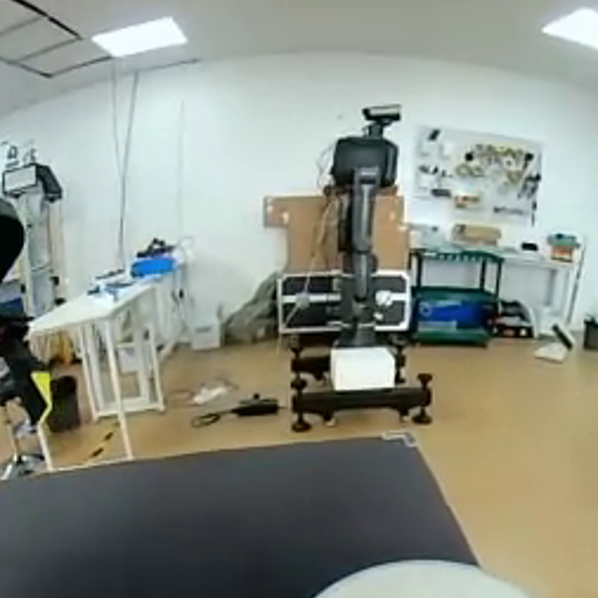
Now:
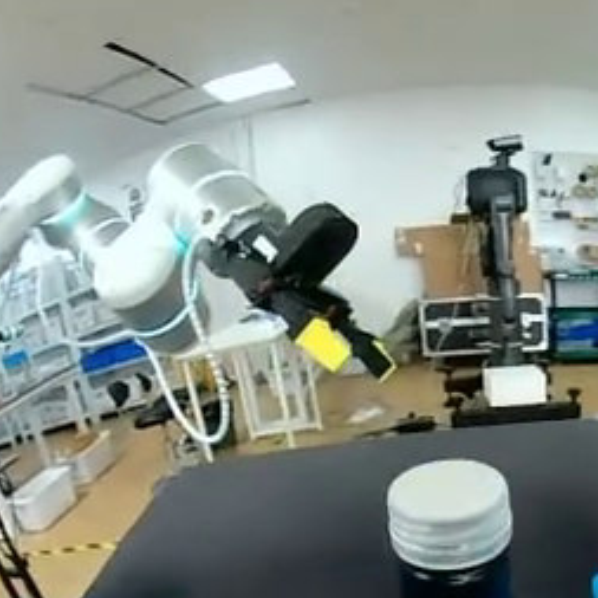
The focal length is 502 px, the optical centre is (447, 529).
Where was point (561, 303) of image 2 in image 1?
[427, 282]
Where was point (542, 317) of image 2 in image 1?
[405, 296]
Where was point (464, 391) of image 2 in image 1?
[312, 371]
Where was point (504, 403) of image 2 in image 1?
[349, 386]
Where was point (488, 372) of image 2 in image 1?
[335, 353]
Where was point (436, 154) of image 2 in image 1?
[318, 122]
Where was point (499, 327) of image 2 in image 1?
[350, 306]
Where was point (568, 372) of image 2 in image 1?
[426, 354]
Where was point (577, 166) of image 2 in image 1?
[465, 144]
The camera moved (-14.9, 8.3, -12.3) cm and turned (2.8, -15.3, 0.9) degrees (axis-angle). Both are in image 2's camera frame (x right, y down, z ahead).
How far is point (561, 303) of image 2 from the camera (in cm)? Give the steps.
Match in image 1: (427, 282)
Lens distortion: too large to triangulate
Depth by eye ≈ 387.4 cm
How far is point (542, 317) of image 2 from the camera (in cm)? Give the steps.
Match in image 1: (405, 296)
Lens distortion: too large to triangulate
Depth by eye ≈ 349.2 cm
